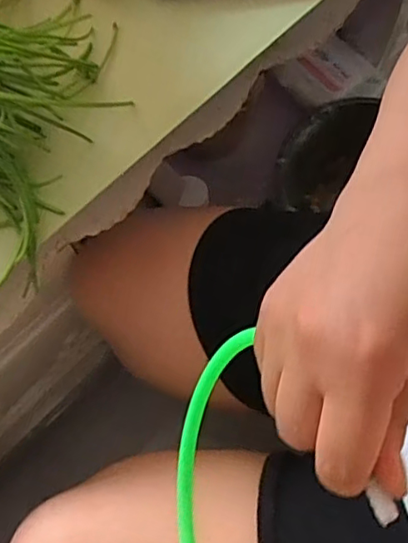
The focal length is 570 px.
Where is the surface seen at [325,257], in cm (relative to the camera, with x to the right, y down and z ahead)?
(5.2, -0.7, 24.2)

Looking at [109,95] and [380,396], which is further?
[109,95]

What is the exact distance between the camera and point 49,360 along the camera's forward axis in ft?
2.258

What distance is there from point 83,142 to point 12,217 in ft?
0.255

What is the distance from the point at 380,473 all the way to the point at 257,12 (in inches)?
16.05

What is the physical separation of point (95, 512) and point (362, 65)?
72.1cm

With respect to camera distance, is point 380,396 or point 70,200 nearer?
point 380,396

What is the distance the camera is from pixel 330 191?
0.833m

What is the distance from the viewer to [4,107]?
42.1cm

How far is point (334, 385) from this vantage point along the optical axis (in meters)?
0.211

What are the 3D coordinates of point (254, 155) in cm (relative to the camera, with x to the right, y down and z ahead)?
(7.2, -16.6, 80.1)

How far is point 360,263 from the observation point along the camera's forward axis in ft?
0.744

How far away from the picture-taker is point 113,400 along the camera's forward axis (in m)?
0.875

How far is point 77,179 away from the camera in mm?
435

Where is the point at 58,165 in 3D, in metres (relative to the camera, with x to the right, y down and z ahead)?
(-0.108, -0.080, 0.432)

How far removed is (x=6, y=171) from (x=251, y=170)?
428 millimetres

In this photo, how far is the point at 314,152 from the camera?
2.519 ft

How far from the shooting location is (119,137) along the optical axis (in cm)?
44.9

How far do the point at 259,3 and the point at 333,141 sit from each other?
30.2 centimetres

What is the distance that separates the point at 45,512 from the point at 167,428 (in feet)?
1.598
